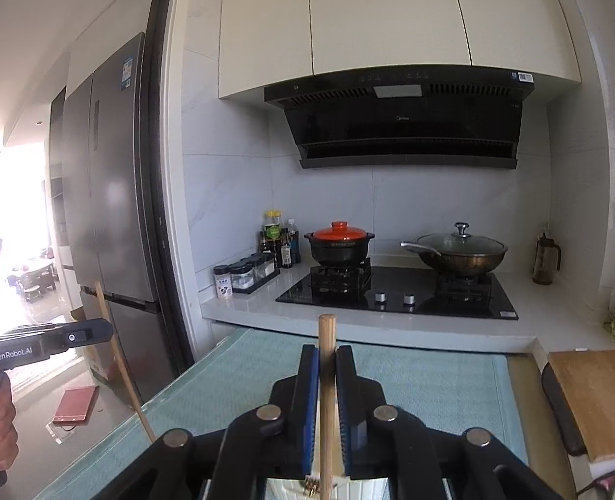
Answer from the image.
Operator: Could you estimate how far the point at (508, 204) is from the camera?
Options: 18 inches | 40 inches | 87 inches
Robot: 40 inches
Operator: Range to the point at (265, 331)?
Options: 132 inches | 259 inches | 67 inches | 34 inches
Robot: 34 inches
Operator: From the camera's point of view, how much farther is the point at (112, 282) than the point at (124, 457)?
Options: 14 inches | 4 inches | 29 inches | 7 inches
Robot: 29 inches
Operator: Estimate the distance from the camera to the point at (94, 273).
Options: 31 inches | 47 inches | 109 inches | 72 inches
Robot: 47 inches
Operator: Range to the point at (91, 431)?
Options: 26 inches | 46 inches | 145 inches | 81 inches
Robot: 46 inches
